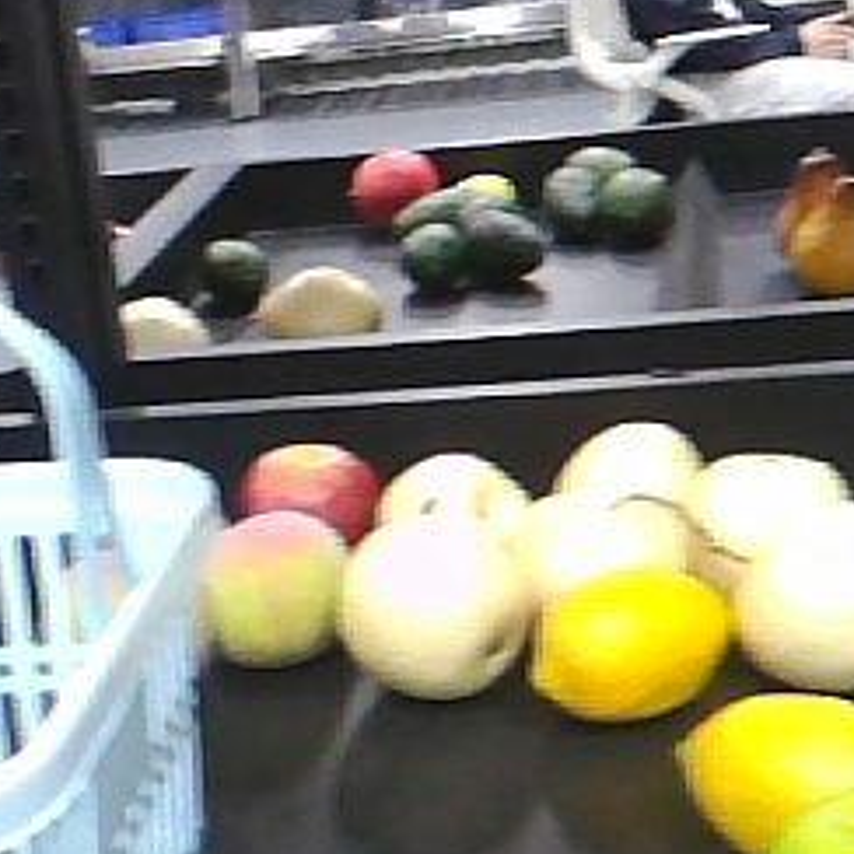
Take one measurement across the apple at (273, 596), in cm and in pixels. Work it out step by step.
True size ≈ 7.8 cm
Endpoints: (273, 509), (273, 666)
Size in the image = 666 − 509 = 157 px
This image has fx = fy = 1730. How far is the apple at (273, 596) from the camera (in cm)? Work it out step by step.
Depth = focal length × true size / size in the image = 1730 × 7.8 / 157 = 85.9 cm
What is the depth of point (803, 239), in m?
1.300
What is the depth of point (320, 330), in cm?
122.9
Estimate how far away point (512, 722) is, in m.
0.749
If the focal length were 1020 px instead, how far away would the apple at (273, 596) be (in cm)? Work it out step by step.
Depth = focal length × true size / size in the image = 1020 × 7.8 / 157 = 50.7 cm
